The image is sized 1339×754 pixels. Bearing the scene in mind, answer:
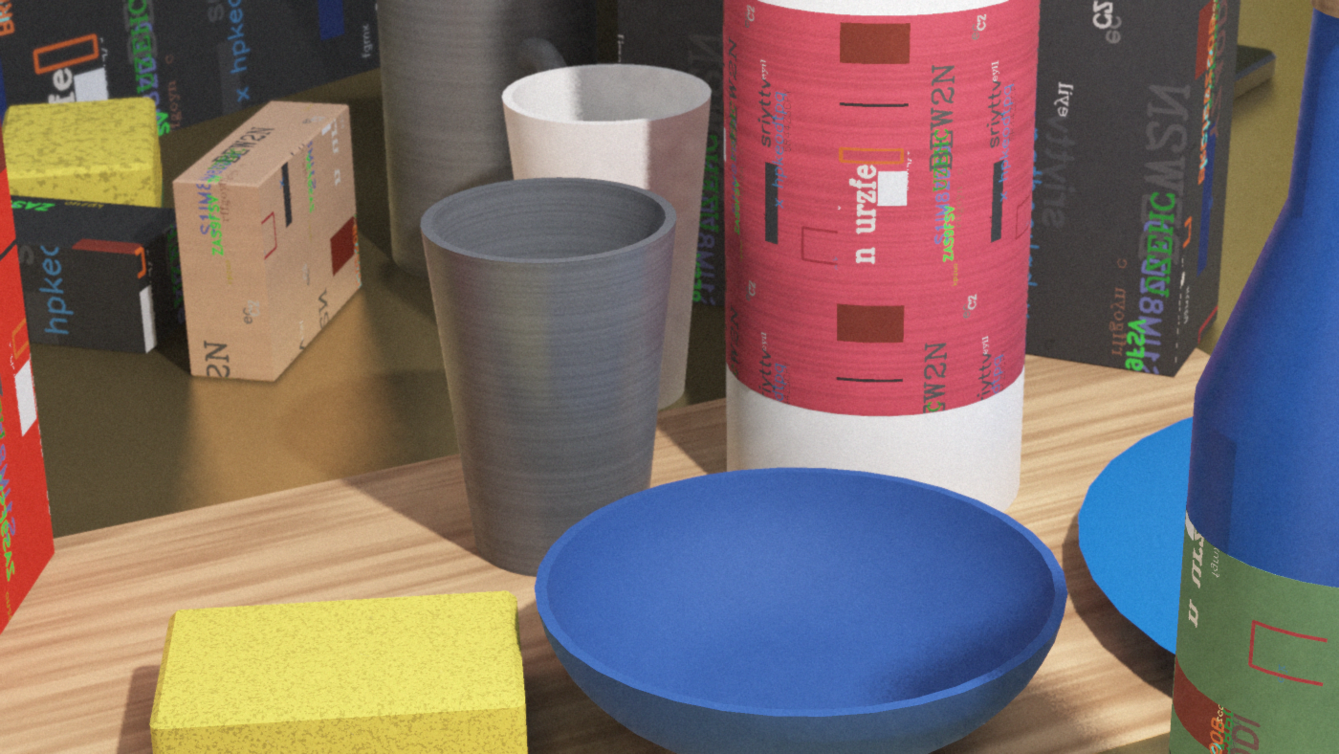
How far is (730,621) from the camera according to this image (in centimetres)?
67.0

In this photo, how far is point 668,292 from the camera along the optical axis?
0.694 meters

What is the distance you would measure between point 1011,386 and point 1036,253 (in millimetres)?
118

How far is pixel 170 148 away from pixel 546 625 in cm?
52.8

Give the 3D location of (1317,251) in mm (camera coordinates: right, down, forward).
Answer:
(114, -22, 445)

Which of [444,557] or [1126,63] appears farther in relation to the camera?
[1126,63]

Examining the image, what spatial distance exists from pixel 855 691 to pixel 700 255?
0.926 ft

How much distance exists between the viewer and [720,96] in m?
0.864

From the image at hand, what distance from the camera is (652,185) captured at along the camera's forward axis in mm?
774

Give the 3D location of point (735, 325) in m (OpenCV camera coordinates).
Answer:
(0.019, -0.015, 0.728)

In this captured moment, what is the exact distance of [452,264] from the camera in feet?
2.199

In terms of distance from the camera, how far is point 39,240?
86.0 centimetres

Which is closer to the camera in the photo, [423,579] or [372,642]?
[372,642]

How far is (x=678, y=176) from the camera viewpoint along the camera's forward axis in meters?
0.779

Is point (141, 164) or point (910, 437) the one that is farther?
point (141, 164)

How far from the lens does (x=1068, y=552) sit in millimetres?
716

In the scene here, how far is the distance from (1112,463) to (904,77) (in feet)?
0.461

